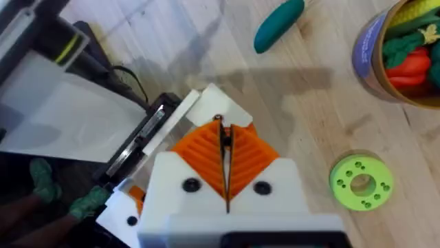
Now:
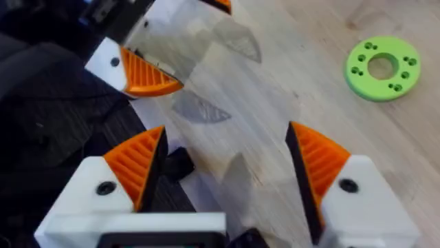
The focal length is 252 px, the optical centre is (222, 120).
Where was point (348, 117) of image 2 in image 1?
[321, 211]
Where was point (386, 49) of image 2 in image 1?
[371, 172]
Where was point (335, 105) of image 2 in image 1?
[313, 200]
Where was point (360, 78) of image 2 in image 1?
[342, 189]
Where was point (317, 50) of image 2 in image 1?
[313, 148]
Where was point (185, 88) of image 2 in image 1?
hidden
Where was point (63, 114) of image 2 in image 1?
out of view
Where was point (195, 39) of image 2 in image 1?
hidden
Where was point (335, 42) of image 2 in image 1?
[330, 145]
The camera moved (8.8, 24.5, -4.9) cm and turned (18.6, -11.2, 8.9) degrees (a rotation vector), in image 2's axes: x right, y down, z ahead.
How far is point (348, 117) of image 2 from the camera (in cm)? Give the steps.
Match in image 1: (321, 211)
Lens distortion: small
With the camera's turn undone = (321, 211) rotated by (-18.6, 11.2, -8.9) degrees = (438, 312)
Shift in y = 312 - 117 = 195 px
Pixels from centre = 312 - 120 = 192 px
Depth = (focal length * move down - pixels from centre * move ahead) / shift = (252 * 24.5 - 192 * (-4.9)) / 195 = (6174 - (-940.8)) / 195 = 7114.8 / 195 = 36.5 cm
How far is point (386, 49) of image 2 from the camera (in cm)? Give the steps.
Match in image 1: (371, 172)
Lens distortion: small
With the camera's turn undone = (371, 172) rotated by (-18.6, 11.2, -8.9) degrees = (490, 247)
Shift in y = 247 - 49 = 198 px
Pixels from centre = 247 - 120 = 127 px
Depth = (focal length * move down - pixels from centre * move ahead) / shift = (252 * 24.5 - 127 * (-4.9)) / 198 = (6174 - (-622.3)) / 198 = 6796.3 / 198 = 34.3 cm
